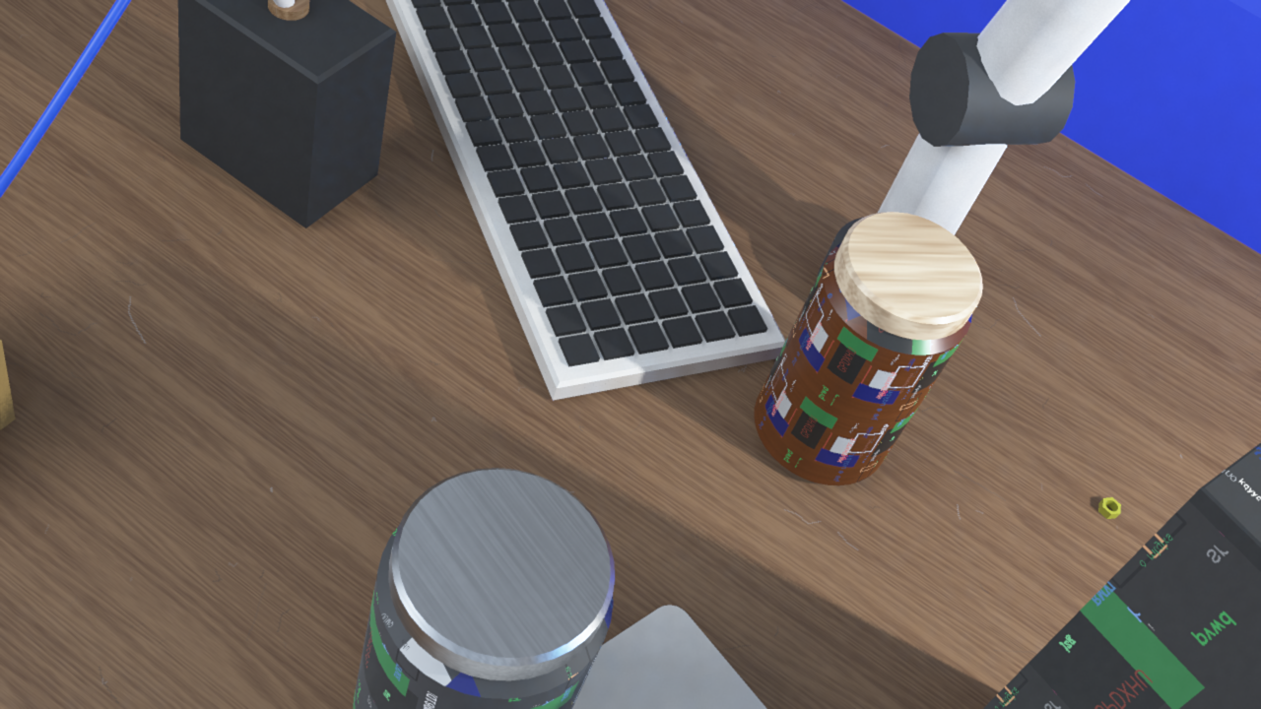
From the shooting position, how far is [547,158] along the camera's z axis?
79.3 centimetres

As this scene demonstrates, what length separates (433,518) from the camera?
0.50 meters

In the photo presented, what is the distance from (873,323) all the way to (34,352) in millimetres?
378

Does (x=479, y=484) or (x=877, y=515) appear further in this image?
(x=877, y=515)

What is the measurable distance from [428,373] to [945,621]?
0.898 feet

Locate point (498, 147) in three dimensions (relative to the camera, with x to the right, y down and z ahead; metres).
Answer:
(-0.071, -0.112, 0.786)

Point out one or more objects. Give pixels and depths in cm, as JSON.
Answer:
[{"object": "keyboard", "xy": [584, 194], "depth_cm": 77.9}, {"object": "nut", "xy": [1112, 505], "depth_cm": 74.9}]

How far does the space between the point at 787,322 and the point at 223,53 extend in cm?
31.8

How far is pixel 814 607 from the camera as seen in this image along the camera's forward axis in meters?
0.67

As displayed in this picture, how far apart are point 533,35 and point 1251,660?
0.54 m

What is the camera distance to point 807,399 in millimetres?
674

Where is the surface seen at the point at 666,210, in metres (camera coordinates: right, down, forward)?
(0.019, -0.078, 0.785)

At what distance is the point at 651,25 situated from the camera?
907 millimetres

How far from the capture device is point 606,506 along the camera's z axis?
680 mm

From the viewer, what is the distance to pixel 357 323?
713mm

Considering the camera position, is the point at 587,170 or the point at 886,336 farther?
the point at 587,170

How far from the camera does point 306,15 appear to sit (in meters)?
0.69

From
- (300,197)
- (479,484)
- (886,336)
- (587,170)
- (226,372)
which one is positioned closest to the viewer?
(479,484)
